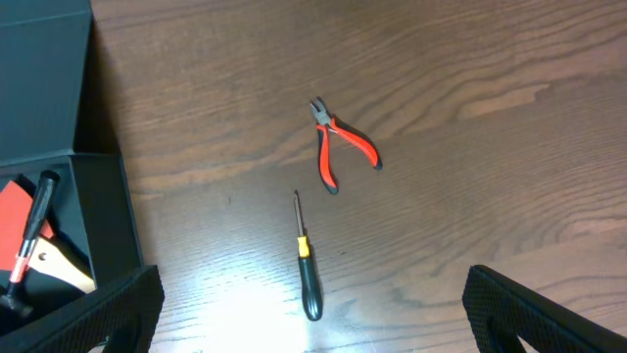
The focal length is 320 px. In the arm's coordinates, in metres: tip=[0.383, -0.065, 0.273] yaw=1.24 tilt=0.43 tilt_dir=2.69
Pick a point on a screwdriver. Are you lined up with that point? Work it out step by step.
Screwdriver: pixel (312, 292)
Spot straight below the gripper: (298, 204)
Error right in the image ≈ 0.016 m
Error up in the image ≈ -0.101 m
Image right, in the arm's axes = (cos(yaw), sin(yaw)) = (cos(1.24), sin(1.24)) = (0.325, 0.946)
Image up, in the arm's axes = (-sin(yaw), cos(yaw)) = (-0.946, 0.325)
Move = error right × image right + error up × image up = 0.016 × (0.325, 0.946) + (-0.101) × (-0.946, 0.325) = (0.101, -0.018) m
Goal = tip + move = (0.383, -0.065) + (0.101, -0.018) = (0.484, -0.083) m
Length of the move = √(0.101² + (-0.018)²) = 0.103 m
Lined up (within 0.02 m)? 0.103 ≥ 0.02, so no
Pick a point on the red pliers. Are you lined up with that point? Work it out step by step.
Red pliers: pixel (329, 123)
Spot straight below the gripper: (298, 204)
Error right in the image ≈ 0.035 m
Error up in the image ≈ 0.096 m
Image right, in the arm's axes = (cos(yaw), sin(yaw)) = (cos(1.24), sin(1.24)) = (0.325, 0.946)
Image up, in the arm's axes = (-sin(yaw), cos(yaw)) = (-0.946, 0.325)
Move = error right × image right + error up × image up = 0.035 × (0.325, 0.946) + 0.096 × (-0.946, 0.325) = (-0.079, 0.064) m
Goal = tip + move = (0.383, -0.065) + (-0.079, 0.064) = (0.304, -0.001) m
Length of the move = √((-0.079)² + 0.064²) = 0.102 m
Lined up (within 0.02 m)? 0.102 ≥ 0.02, so no
